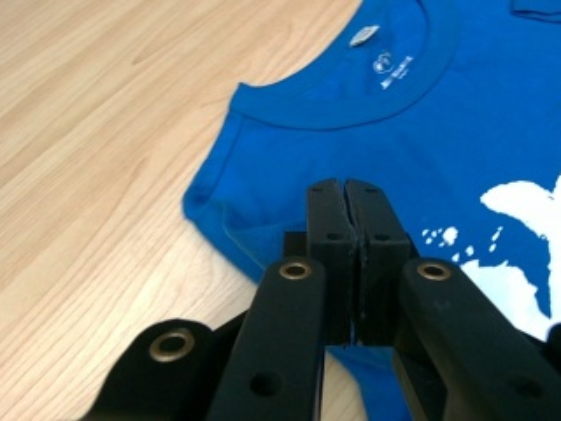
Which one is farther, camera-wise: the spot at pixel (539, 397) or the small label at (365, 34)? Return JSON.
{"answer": "small label at (365, 34)"}
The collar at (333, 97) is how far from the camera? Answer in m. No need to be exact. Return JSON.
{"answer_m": 0.21}
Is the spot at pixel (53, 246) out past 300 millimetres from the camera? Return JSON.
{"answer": false}
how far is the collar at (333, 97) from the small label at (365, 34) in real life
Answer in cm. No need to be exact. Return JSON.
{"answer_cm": 5}
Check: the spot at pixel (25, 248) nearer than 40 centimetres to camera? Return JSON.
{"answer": true}
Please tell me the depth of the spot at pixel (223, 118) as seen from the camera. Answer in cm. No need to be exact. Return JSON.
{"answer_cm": 22}
